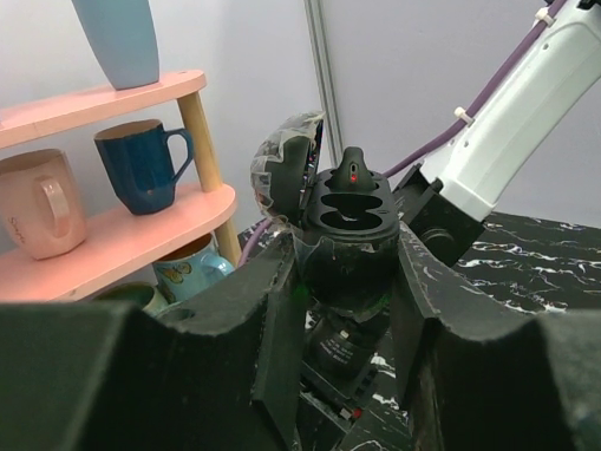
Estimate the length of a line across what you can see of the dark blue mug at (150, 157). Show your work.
True size: about 11.6 cm
Opposite edges: (136, 122), (169, 205)
Size in the image = sqrt((169 - 136)^2 + (205 - 122)^2) = 89 px
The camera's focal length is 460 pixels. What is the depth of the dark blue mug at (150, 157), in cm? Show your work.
Depth = focal length * true size / size in the image = 460 * 11.6 / 89 = 60.0 cm
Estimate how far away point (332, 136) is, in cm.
112.9
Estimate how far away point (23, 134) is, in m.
0.41
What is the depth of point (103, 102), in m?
0.47
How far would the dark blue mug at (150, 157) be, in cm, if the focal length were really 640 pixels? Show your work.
Depth = focal length * true size / size in the image = 640 * 11.6 / 89 = 83.4 cm
